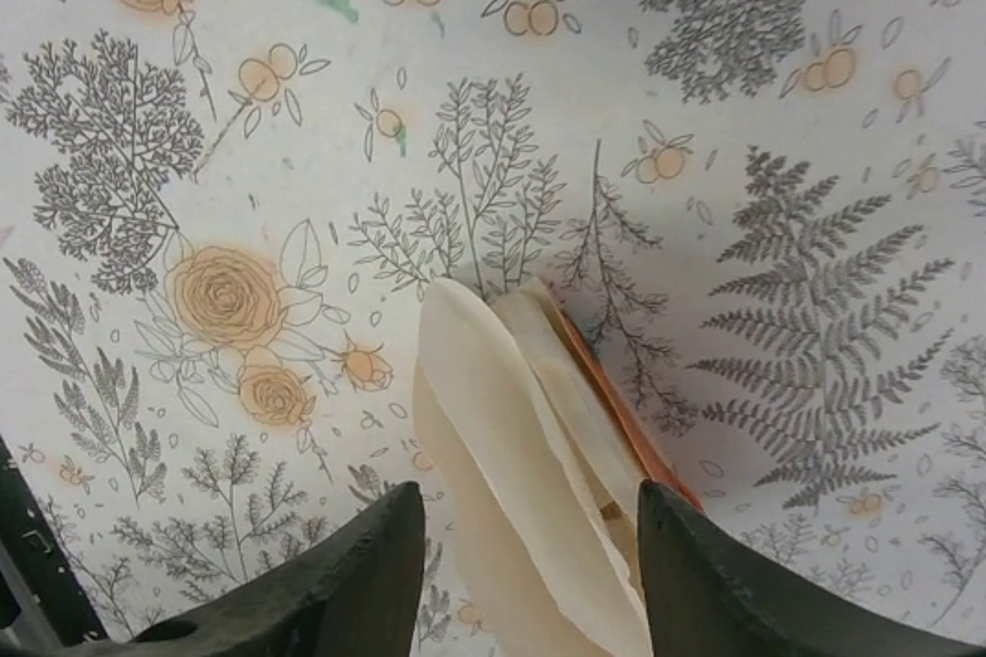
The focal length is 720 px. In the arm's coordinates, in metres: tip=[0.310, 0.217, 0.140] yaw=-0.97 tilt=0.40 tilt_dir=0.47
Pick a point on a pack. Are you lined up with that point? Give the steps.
Pack: at (623, 424)
Going straight down, the gripper lands at: (514, 356)
Gap right in the picture ~ 0.032 m
Gap up in the picture ~ -0.021 m
Picture right, in the arm's axes = (cos(yaw), sin(yaw)) = (cos(-0.97), sin(-0.97)) = (0.565, -0.825)
Picture up, in the arm's axes = (-sin(yaw), cos(yaw)) = (0.825, 0.565)
Move = gap right * picture right + gap up * picture up = 0.032 * (0.565, -0.825) + (-0.021) * (0.825, 0.565) = (0.001, -0.038) m
Goal = tip + move = (0.310, 0.217) + (0.001, -0.038) = (0.311, 0.179) m
Length of the move = sqrt(0.001**2 + (-0.038)**2) = 0.038 m
Lined up (within 0.02 m)? 0.038 >= 0.02, so no
